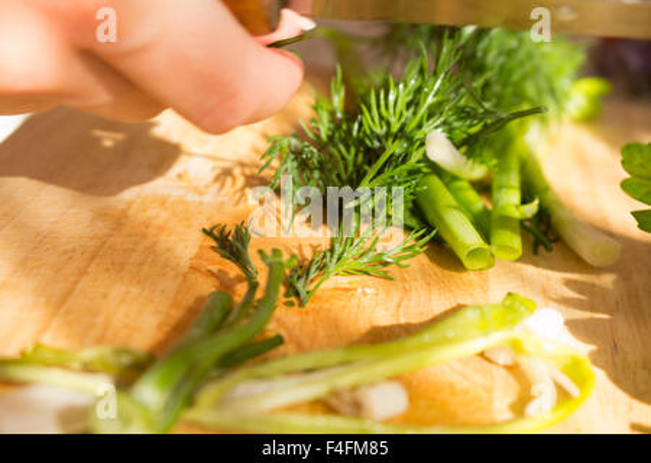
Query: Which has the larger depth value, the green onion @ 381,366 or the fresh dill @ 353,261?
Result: the fresh dill
